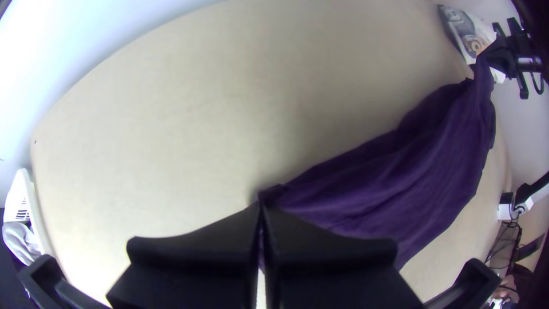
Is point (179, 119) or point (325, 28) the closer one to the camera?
point (179, 119)

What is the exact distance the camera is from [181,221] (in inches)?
6.67

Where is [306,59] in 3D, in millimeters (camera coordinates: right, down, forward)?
(52, -113, 200)

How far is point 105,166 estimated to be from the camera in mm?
168

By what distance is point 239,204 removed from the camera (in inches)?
6.89

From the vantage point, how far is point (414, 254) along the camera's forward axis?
0.165 m

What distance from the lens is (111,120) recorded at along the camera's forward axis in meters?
0.175

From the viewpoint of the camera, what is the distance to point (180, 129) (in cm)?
18.0

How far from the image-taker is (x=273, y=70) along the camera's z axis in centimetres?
19.5

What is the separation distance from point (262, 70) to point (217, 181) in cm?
12.3

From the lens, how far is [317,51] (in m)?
0.203

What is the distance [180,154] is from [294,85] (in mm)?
134

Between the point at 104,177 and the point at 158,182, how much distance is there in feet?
0.244

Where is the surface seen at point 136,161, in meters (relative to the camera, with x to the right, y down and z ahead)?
(-0.126, 0.003, 0.173)

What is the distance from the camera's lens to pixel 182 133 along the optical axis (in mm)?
180

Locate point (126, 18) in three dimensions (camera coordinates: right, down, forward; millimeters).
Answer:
(-238, -250, 220)

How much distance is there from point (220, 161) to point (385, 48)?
0.282 m

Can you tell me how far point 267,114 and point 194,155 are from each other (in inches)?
3.16

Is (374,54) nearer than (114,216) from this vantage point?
No

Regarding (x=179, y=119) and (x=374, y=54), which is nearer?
(x=179, y=119)

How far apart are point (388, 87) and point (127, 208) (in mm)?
340
